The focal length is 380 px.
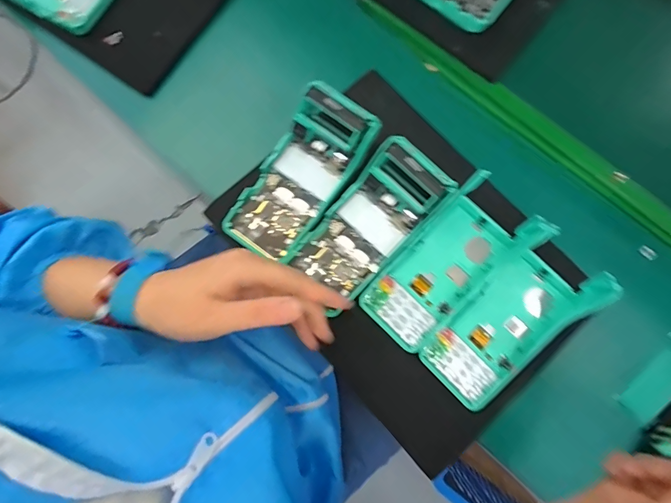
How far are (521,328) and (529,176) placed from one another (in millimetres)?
174

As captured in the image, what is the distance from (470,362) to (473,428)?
0.203ft

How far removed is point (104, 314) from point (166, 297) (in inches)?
2.13

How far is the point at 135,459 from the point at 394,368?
29.4cm

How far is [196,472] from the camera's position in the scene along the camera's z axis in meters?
0.231

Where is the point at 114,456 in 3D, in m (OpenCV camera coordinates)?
(-0.121, 0.112, 0.212)

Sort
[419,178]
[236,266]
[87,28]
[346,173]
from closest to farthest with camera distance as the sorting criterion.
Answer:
[236,266] → [419,178] → [346,173] → [87,28]

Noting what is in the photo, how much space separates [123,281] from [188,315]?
6.9 cm

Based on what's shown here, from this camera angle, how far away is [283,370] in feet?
1.271

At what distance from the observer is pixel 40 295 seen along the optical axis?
0.296 m

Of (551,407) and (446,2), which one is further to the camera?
(551,407)

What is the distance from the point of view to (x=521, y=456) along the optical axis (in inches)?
17.20

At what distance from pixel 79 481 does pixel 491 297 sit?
340mm

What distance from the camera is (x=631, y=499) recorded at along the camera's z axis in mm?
256

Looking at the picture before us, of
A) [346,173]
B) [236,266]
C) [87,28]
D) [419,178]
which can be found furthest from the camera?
[87,28]

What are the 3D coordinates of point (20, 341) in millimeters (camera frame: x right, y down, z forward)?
(-194, 55, 233)

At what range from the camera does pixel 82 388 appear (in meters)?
0.227

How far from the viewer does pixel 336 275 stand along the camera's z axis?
37.2 cm

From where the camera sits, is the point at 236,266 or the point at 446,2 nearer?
the point at 236,266

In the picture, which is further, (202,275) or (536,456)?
(536,456)

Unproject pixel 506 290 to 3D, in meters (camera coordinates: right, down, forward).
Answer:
(0.169, 0.038, 0.375)

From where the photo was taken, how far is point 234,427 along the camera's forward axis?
259 millimetres

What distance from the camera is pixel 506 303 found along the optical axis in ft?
1.231
